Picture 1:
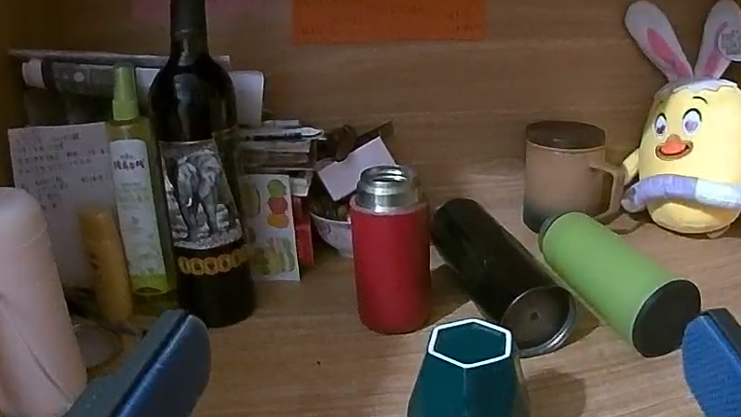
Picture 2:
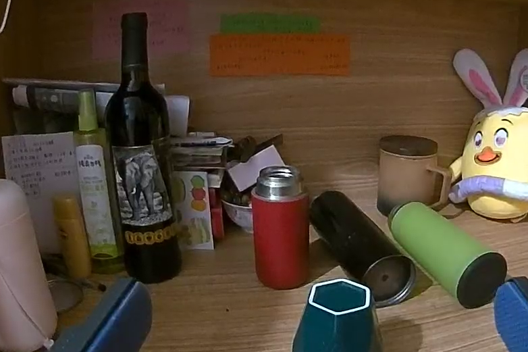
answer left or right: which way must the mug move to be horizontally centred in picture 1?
left

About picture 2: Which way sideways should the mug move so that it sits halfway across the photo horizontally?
left

